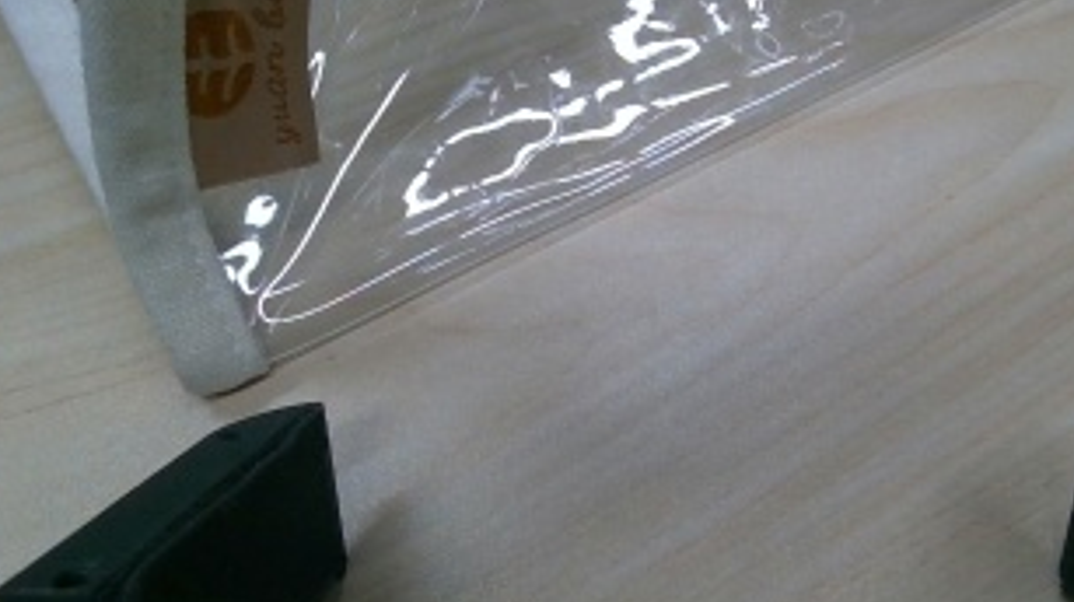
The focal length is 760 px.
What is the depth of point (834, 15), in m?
0.14
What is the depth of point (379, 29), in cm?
14.5
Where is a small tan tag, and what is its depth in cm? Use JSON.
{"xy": [253, 134], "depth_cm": 9.8}
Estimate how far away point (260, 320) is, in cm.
11.8
